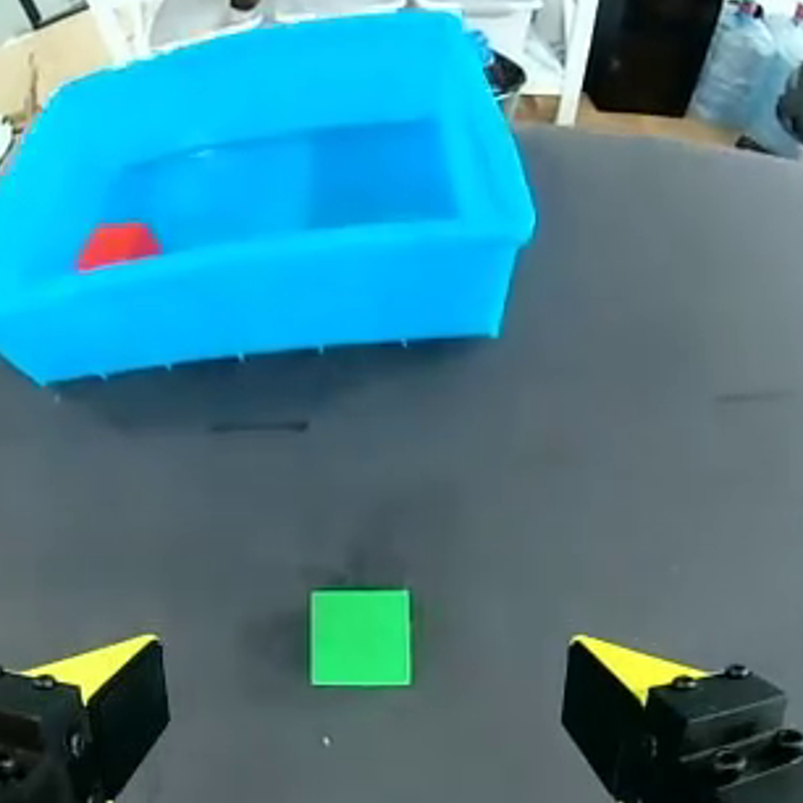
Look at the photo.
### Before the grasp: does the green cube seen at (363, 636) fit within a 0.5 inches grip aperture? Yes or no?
no

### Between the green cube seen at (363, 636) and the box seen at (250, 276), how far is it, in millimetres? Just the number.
120

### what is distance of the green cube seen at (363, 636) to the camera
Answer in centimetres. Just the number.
15.7

